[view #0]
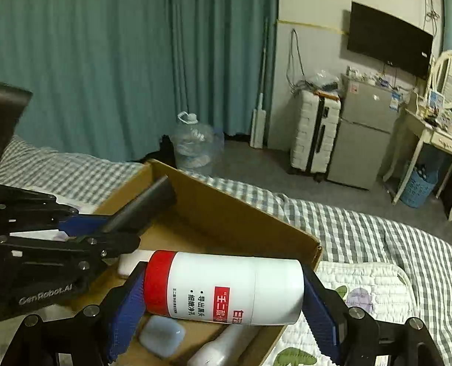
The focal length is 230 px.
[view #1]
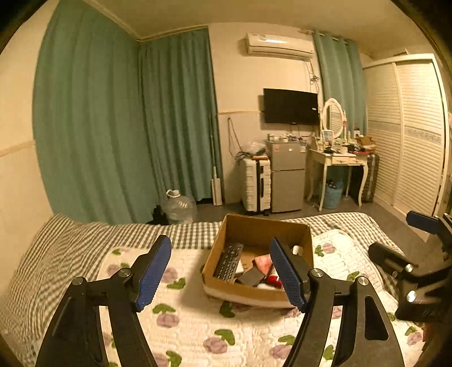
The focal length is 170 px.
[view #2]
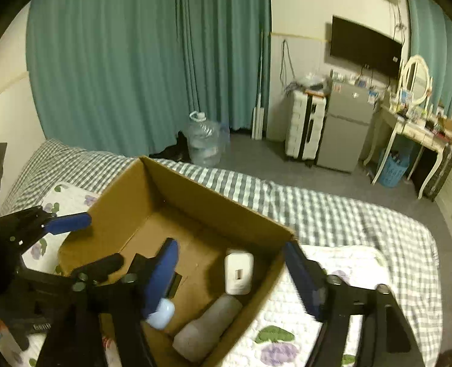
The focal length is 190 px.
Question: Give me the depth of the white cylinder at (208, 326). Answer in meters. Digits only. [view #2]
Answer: 0.162

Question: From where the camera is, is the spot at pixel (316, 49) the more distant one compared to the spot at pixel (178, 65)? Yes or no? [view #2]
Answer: No.

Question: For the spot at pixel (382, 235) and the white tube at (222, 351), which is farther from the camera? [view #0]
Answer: spot at pixel (382, 235)

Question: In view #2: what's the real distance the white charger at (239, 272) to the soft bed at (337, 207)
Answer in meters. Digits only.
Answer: 0.243

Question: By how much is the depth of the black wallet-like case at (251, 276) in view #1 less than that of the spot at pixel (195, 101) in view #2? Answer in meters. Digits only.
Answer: 1.618

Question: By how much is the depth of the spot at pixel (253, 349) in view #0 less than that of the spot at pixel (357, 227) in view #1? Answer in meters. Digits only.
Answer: 0.294

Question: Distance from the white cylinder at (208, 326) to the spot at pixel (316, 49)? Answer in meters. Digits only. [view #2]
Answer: 1.928

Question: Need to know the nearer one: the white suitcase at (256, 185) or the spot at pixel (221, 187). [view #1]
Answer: white suitcase at (256, 185)

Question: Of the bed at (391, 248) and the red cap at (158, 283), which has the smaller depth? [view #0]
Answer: red cap

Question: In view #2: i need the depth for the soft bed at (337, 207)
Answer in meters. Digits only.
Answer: 0.310

